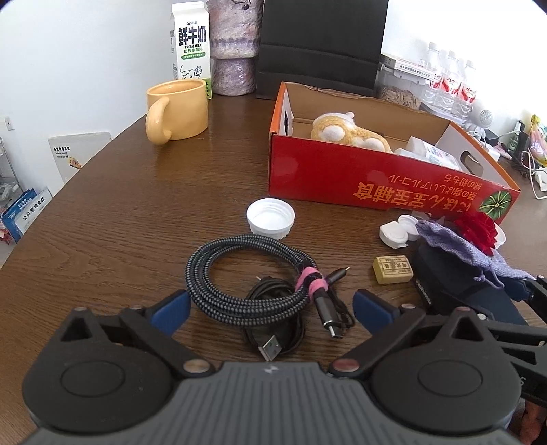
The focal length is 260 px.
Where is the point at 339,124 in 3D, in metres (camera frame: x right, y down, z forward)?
(0.080, -0.124, 0.277)

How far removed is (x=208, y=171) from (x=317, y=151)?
0.139 m

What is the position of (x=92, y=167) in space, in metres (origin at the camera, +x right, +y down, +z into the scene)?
(-0.261, -0.088, 0.296)

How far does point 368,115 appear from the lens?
1.278ft

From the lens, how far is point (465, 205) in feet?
0.777

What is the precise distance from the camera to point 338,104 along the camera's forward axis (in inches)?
15.15

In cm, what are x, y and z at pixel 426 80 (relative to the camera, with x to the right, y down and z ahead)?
(33.1, -31.8, 40.7)

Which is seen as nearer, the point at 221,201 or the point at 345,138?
the point at 221,201

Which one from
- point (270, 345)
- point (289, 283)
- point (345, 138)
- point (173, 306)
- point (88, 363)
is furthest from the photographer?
point (345, 138)

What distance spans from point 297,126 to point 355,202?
0.678 feet

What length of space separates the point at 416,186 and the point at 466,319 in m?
0.190

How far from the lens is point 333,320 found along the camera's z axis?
4.78 inches

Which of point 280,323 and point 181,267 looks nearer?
point 280,323

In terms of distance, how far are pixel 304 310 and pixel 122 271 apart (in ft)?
0.490

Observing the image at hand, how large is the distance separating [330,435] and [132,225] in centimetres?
24.1

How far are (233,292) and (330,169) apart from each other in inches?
5.48

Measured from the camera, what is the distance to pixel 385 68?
1.386ft

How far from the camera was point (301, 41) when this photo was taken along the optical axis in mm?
421

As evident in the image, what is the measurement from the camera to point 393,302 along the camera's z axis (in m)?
0.180

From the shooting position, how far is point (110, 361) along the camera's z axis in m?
0.052

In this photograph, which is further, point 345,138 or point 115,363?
point 345,138

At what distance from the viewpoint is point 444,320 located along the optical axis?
0.078 meters

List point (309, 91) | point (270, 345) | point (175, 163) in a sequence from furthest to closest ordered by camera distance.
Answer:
point (309, 91), point (175, 163), point (270, 345)
